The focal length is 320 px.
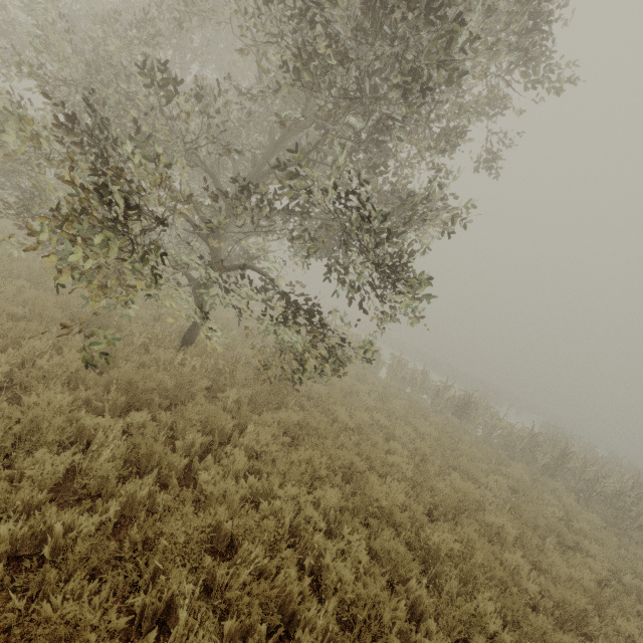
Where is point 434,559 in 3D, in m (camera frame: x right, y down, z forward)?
(1.68, 3.52, 4.77)

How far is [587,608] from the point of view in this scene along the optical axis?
16.5ft

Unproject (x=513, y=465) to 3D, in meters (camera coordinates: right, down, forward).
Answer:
(7.17, 5.37, 11.98)

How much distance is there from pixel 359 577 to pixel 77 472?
3532mm

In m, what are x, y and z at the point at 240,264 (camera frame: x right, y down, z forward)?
(-1.84, -1.29, 7.33)

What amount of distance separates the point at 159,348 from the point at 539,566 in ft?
28.0

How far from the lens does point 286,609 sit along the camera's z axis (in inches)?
127

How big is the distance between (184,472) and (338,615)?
8.51ft

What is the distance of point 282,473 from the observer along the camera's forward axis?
17.0 ft

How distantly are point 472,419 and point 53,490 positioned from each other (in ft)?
53.0

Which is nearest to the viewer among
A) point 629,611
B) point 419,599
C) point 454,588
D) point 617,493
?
point 419,599

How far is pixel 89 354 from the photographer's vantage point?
6.25 m

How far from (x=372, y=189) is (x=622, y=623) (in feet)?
28.7

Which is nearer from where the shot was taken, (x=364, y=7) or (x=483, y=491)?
(x=364, y=7)

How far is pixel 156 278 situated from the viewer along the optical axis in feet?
12.3

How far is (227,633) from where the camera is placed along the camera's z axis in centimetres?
277

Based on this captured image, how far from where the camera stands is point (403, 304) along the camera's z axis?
13.1ft

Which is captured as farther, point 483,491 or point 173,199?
point 483,491

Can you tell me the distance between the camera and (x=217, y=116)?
1046 cm

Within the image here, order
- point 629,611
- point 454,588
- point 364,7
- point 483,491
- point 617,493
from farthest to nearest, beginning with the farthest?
point 617,493, point 483,491, point 629,611, point 454,588, point 364,7

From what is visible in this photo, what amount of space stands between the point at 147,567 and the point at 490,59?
6636 mm

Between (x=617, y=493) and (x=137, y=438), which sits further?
(x=617, y=493)
